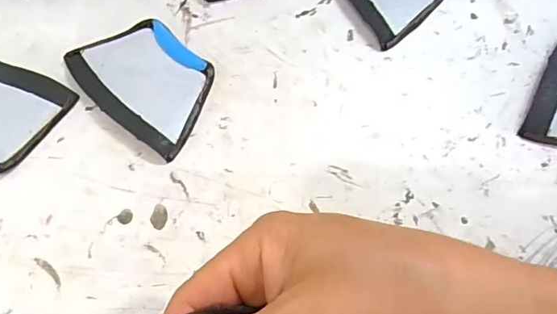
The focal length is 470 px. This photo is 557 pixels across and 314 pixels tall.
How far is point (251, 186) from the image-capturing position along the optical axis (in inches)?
11.55

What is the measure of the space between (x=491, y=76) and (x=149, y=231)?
24.5 cm

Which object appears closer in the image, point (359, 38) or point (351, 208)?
point (351, 208)

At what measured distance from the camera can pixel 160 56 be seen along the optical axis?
32.3 cm

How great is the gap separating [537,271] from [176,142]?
0.212 meters

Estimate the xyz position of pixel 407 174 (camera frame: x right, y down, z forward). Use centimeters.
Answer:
(7.9, 1.1, 29.7)

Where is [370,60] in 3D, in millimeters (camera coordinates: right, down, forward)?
(62, -66, 330)

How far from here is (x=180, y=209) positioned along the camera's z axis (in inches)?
11.32

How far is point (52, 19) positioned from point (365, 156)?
245 millimetres

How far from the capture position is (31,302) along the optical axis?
26.4 cm

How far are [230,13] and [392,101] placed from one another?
5.18 inches

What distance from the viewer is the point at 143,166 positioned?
11.71 inches

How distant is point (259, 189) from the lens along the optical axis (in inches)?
11.51

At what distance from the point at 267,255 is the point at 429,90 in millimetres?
203

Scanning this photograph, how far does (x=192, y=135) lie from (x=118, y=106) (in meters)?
0.052

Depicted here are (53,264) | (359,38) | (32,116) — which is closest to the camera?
(53,264)

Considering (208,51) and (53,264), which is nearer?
(53,264)

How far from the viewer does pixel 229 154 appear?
0.303 metres

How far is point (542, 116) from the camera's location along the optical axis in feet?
1.005

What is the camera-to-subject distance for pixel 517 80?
325mm

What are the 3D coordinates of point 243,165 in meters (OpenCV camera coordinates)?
(-0.022, 0.006, 0.299)

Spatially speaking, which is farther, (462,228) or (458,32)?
(458,32)

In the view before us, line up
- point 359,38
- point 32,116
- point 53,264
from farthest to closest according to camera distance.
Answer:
1. point 359,38
2. point 32,116
3. point 53,264
